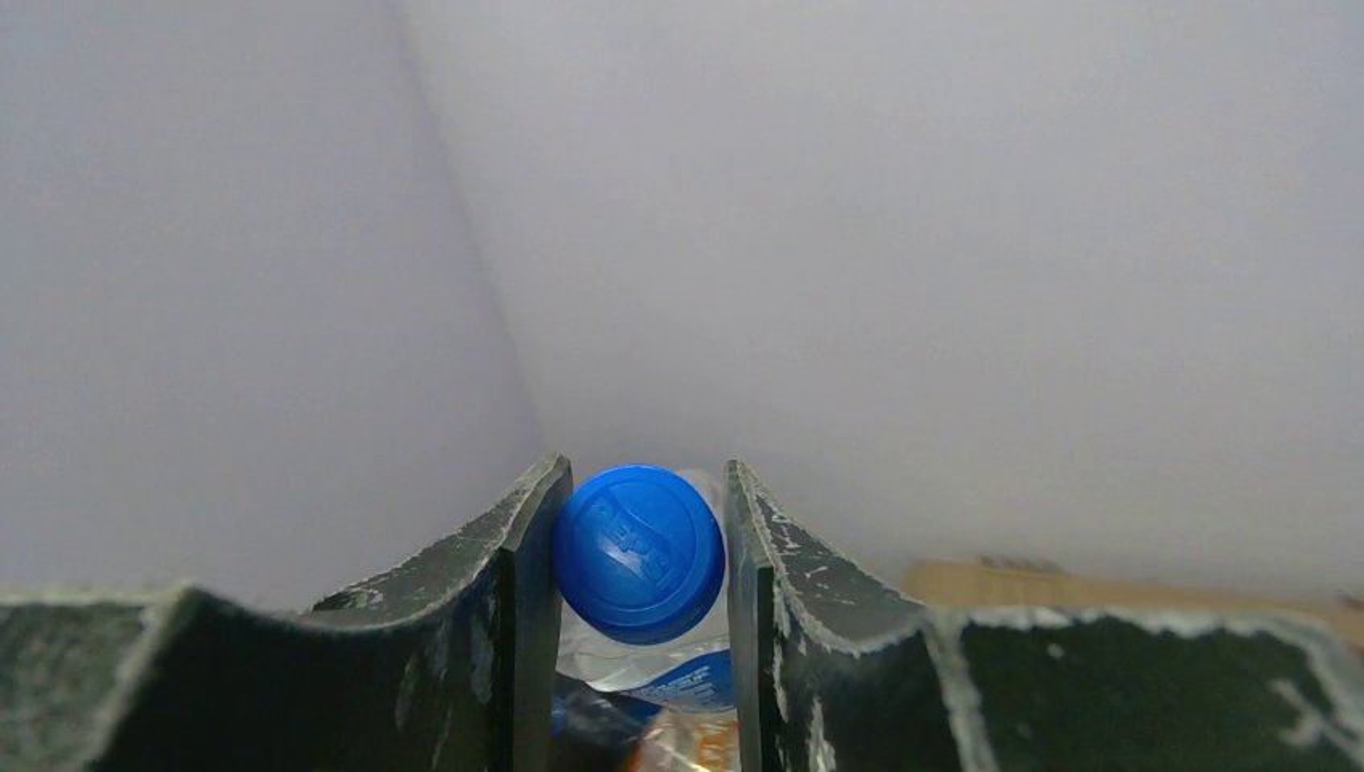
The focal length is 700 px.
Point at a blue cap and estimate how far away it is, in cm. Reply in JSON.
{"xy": [637, 529], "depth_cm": 12.1}
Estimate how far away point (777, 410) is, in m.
0.590
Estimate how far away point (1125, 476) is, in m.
0.520
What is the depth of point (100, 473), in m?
0.322
